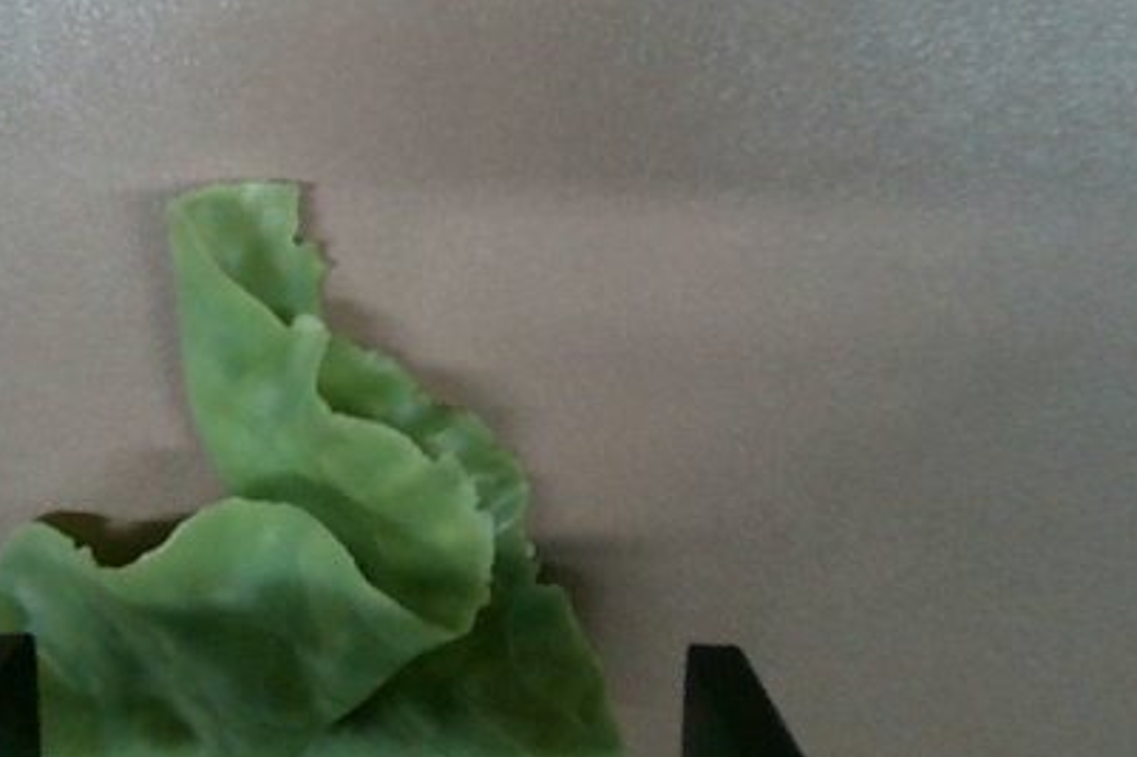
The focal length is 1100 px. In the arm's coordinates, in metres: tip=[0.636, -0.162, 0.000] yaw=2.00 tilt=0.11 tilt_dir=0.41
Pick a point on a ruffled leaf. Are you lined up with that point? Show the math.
Ruffled leaf: pixel (324, 727)
Spot straight below the gripper: (362, 697)
Error right in the picture: about -0.005 m
Error up in the picture: about -0.001 m
Picture right, in the arm's axes = (cos(yaw), sin(yaw)) = (cos(2.00), sin(2.00)) = (-0.416, 0.909)
Picture up, in the arm's axes = (-sin(yaw), cos(yaw)) = (-0.909, -0.416)
Move = error right * picture right + error up * picture up = -0.005 * (-0.416, 0.909) + (-0.001) * (-0.909, -0.416) = (0.003, -0.004) m
Goal = tip + move = (0.636, -0.162) + (0.003, -0.004) = (0.639, -0.166) m
Length of the move = sqrt(0.003^2 + (-0.004)^2) = 0.005 m
Lined up (within 0.02 m)? 0.005 < 0.02, so yes
